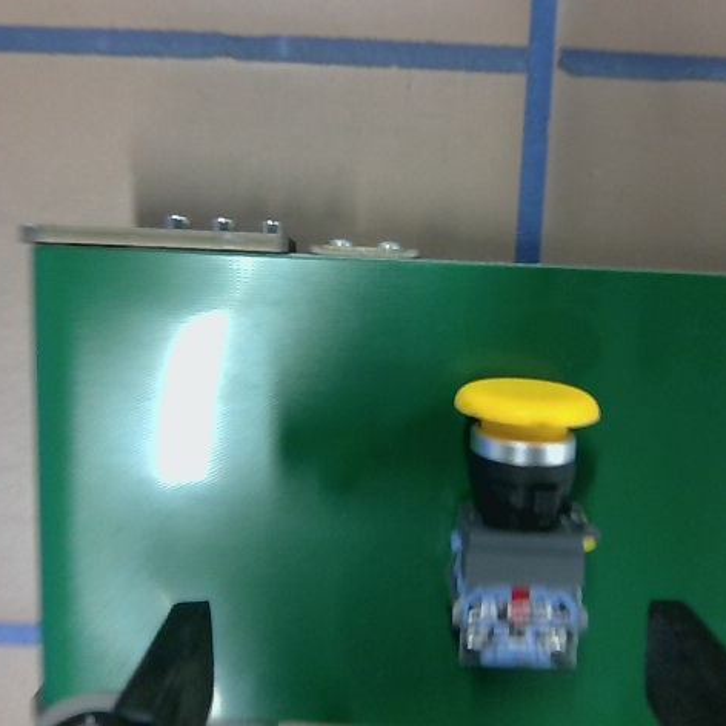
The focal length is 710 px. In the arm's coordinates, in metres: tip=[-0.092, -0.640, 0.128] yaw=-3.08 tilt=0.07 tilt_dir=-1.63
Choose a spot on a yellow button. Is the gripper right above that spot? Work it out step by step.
Yellow button: at (519, 409)
Going straight down, the gripper lands at: (420, 536)
Offset right in the image ≈ 0.030 m
Offset up in the image ≈ 0.040 m
Image right, in the arm's axes = (cos(yaw), sin(yaw)) = (cos(-3.08), sin(-3.08)) = (-0.998, -0.062)
Image up, in the arm's axes = (-sin(yaw), cos(yaw)) = (0.062, -0.998)
Move = offset right * image right + offset up * image up = 0.030 * (-0.998, -0.062) + 0.040 * (0.062, -0.998) = (-0.027, -0.042) m
Goal = tip + move = (-0.092, -0.640) + (-0.027, -0.042) = (-0.119, -0.682) m
Length of the move = sqrt((-0.027)^2 + (-0.042)^2) = 0.050 m
Lined up (within 0.02 m)? 0.050 >= 0.02, so no
